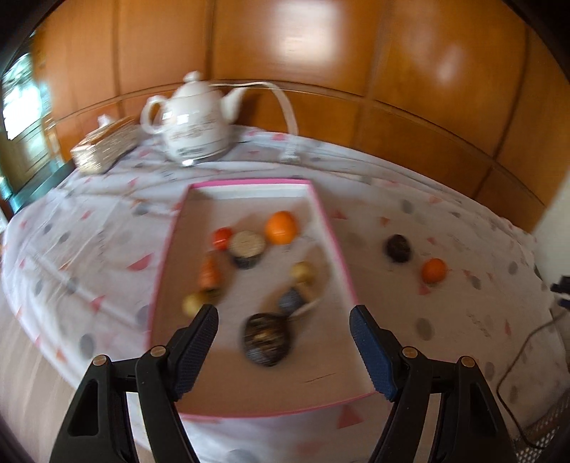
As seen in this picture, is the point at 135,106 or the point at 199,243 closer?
the point at 199,243

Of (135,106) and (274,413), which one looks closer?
(274,413)

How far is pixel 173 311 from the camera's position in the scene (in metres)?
0.196

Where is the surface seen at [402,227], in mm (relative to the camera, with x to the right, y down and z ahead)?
(204, -36, 336)

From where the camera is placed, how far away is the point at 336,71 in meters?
0.337

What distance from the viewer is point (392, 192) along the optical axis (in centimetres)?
37.0

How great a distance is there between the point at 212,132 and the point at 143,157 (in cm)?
20.9

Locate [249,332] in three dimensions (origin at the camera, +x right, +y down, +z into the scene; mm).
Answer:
(-28, 70, 172)

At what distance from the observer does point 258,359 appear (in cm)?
16.2

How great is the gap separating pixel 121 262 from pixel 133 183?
20.5 cm

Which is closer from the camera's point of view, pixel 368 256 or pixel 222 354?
pixel 222 354

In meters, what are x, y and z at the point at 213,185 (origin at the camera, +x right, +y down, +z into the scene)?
(-0.104, -0.095, 0.308)

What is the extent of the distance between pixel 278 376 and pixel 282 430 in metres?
0.051

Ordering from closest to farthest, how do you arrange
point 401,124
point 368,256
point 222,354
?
point 222,354 → point 368,256 → point 401,124

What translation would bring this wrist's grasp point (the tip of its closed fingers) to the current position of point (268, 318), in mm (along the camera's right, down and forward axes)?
(-12, 25, 51)

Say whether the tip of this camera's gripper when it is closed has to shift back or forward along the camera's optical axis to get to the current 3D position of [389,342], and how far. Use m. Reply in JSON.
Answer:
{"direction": "back", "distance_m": 0.054}

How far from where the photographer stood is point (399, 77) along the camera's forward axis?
30.4 cm

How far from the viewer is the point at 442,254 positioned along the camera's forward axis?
306mm

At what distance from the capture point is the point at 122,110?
47.8 centimetres

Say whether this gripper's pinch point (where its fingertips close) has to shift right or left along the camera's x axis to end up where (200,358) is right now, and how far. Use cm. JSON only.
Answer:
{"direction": "left", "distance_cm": 3.6}

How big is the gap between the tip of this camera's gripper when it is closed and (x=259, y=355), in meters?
0.064

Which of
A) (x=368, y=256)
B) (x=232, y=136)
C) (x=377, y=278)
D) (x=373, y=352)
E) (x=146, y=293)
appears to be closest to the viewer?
(x=373, y=352)

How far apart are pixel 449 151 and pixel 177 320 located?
0.621 meters

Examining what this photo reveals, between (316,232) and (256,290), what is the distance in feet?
0.380

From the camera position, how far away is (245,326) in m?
0.178

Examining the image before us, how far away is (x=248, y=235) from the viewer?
0.780 feet

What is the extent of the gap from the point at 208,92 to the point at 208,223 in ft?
0.921
